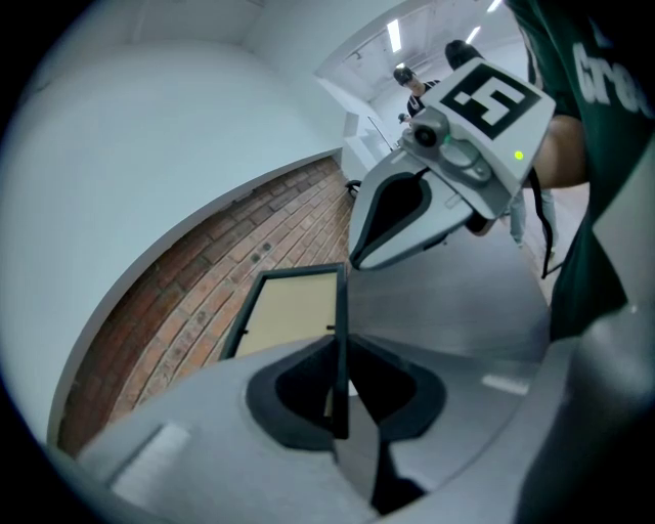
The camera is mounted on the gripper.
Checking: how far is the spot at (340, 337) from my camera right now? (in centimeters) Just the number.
12.4
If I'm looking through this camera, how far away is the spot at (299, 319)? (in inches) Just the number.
5.6
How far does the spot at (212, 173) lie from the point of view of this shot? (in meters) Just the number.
0.410
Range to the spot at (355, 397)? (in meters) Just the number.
0.375
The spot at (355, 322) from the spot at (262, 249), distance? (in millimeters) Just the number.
506
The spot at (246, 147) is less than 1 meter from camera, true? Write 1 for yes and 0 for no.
1
